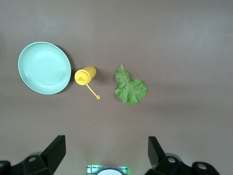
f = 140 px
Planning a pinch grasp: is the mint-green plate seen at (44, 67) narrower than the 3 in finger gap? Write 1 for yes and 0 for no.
0
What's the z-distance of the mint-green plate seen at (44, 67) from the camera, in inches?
21.5 in.
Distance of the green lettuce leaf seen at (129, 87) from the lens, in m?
0.562 m.
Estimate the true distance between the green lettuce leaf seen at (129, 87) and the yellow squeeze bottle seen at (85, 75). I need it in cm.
21.1 cm.
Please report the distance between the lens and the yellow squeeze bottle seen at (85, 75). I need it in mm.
409 mm.
